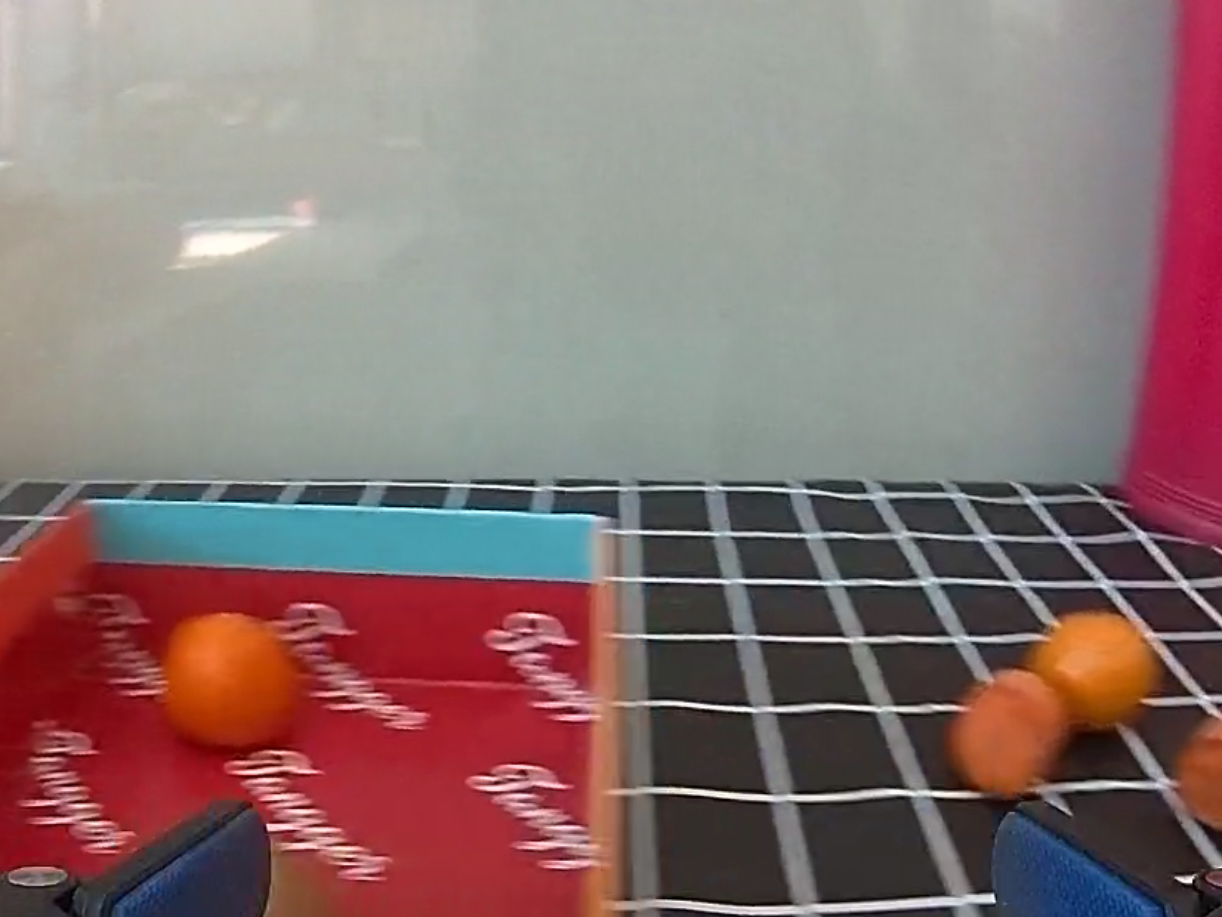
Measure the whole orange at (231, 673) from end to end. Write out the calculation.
Physical size ≈ 3.8 cm
Edges: (231, 614), (231, 749)
Size in pixels = 749 - 614 = 135 px
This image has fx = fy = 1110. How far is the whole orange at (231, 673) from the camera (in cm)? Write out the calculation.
Distance from the camera = focal length * physical size / size in pixels = 1110 * 3.8 / 135 = 31.2 cm
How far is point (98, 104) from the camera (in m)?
0.49
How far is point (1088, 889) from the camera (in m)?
0.11
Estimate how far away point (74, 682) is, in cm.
31.0
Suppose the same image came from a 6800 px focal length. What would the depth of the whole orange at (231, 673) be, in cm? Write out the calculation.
Distance from the camera = focal length * physical size / size in pixels = 6800 * 3.8 / 135 = 191.4 cm
